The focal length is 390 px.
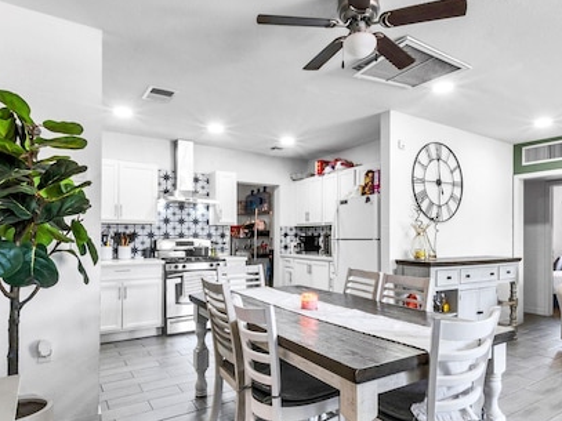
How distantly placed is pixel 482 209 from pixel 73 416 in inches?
192

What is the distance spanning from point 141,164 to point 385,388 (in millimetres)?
4341

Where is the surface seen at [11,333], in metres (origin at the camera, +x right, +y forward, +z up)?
(-1.27, 1.95, -0.59)

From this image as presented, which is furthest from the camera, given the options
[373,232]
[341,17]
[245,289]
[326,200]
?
[326,200]

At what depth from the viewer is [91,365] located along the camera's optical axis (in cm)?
251

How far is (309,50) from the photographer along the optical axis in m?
2.81

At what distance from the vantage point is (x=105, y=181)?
481cm

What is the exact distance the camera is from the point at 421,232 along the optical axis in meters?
4.19

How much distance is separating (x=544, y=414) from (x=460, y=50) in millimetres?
2601

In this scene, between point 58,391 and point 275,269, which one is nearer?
point 58,391

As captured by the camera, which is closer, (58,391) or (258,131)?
(58,391)

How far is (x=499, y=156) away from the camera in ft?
16.9

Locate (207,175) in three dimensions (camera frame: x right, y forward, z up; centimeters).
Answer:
(-102, 576, 48)

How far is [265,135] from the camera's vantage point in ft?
16.9

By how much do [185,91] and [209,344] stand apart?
8.47 feet

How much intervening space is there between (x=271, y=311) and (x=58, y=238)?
1132 millimetres

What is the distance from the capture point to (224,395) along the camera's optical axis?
2908 mm

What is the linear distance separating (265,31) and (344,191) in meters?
2.97

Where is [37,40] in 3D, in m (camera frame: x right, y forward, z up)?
(-1.43, 2.54, 1.01)

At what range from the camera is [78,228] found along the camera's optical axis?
2.07 metres

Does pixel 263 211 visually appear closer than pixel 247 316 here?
No

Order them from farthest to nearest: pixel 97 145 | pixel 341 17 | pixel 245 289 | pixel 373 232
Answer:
pixel 373 232
pixel 245 289
pixel 97 145
pixel 341 17

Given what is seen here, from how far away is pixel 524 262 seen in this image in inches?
221
